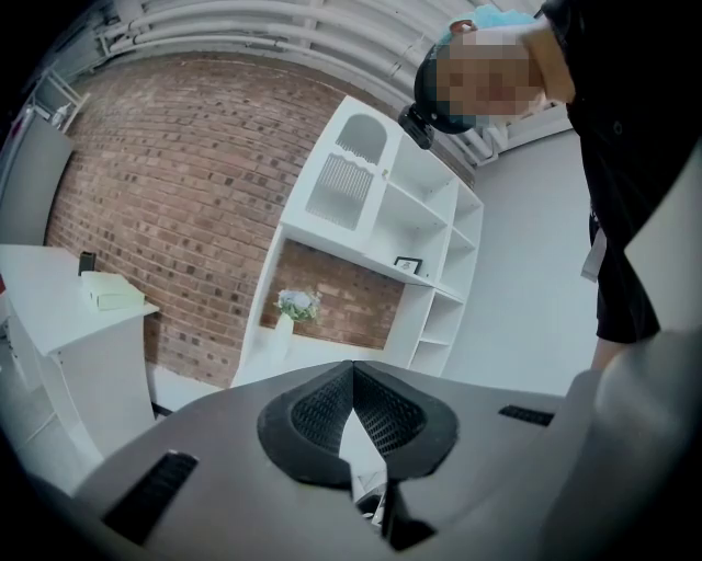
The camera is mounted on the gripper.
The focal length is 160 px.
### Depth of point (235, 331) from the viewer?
The camera is 28.2 in from point (235, 331).

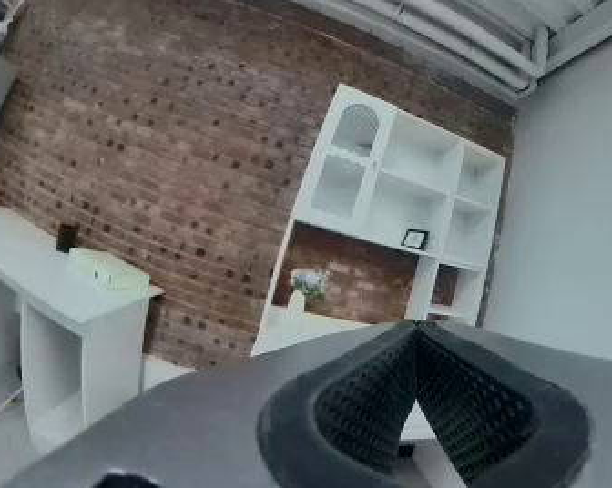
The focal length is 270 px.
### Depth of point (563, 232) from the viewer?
The camera is 41.5 in from point (563, 232).

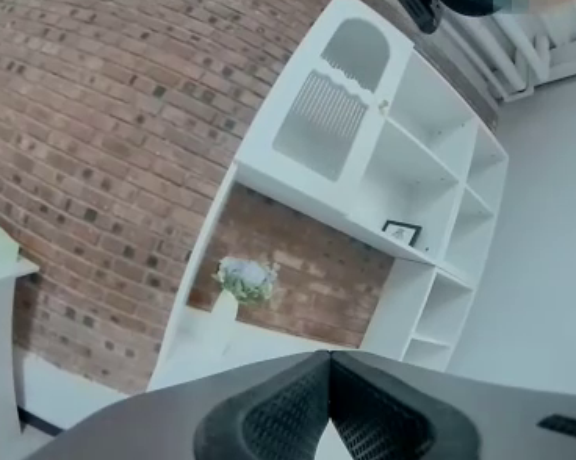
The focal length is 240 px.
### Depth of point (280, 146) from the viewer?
The camera is 21.1 in from point (280, 146).

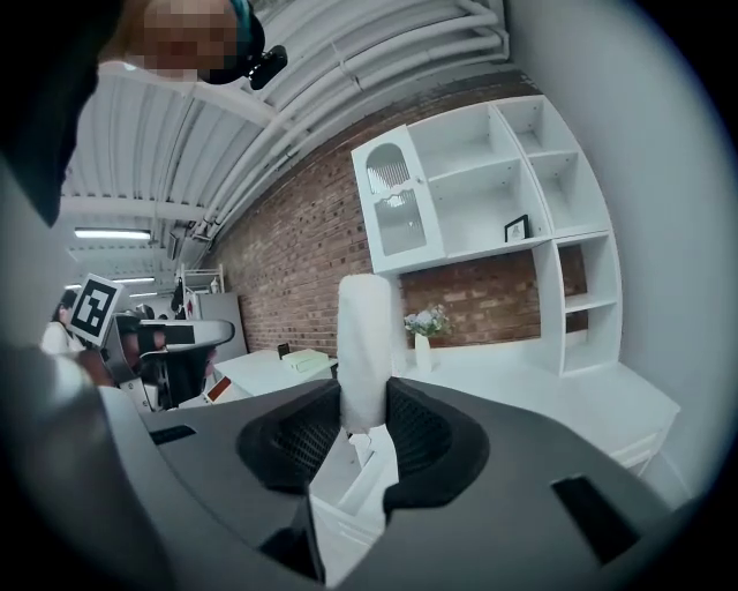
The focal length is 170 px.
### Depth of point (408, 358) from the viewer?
The camera is 36.3 in from point (408, 358).

